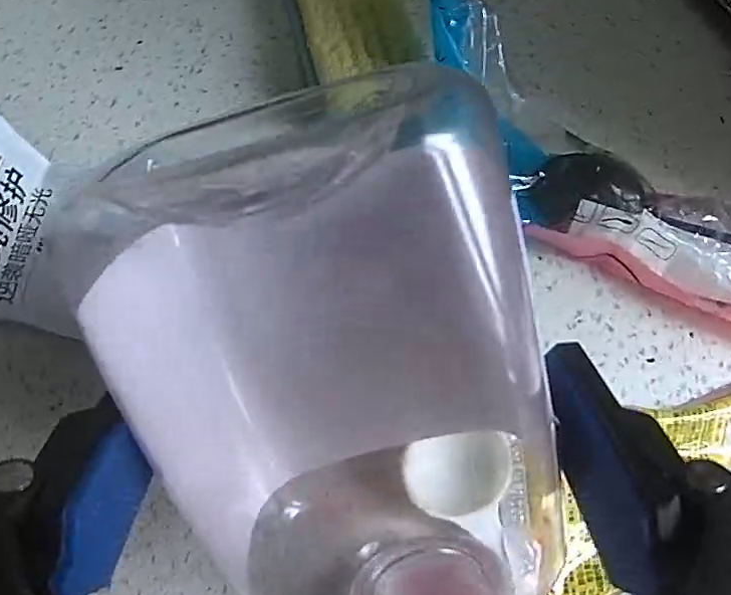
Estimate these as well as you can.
(1) What's the spatial distance between the blue wrapper at x=467, y=49 and the spot at x=699, y=269? Use centimetres. No need to be exact.
Solution: 11
(2) Distance of the spot at pixel x=175, y=522 from the lens? Use centimetres. No need to be exact.
Solution: 16
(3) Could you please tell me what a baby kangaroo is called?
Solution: A joey
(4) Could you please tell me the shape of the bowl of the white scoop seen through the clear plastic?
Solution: Round
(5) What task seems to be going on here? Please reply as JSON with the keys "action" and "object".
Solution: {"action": "gripping", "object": "clear plastic container"}
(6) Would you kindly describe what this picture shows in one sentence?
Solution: A clear plastic container is between two blue-and-black gripper jaws above a speckled pale surface, with colourful packages lying around it.
